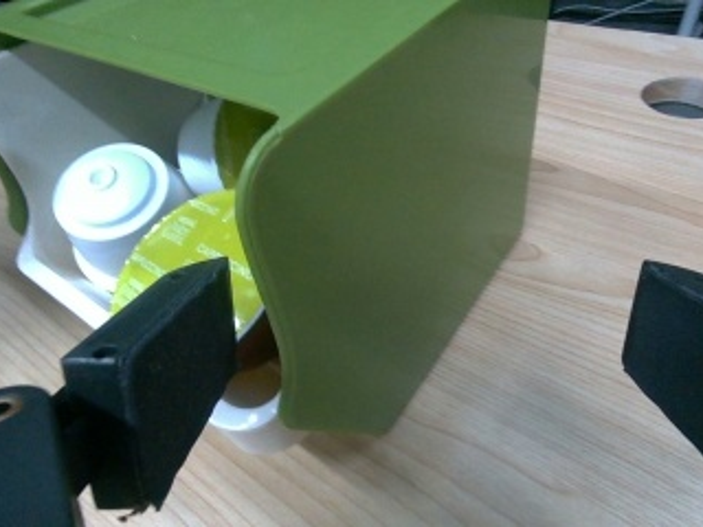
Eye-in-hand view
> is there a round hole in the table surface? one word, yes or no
Yes
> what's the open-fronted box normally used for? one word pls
Storage
> What's the camera's distance to pixel 113,183?
Roughly 15.7 centimetres.
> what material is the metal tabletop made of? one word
Wood
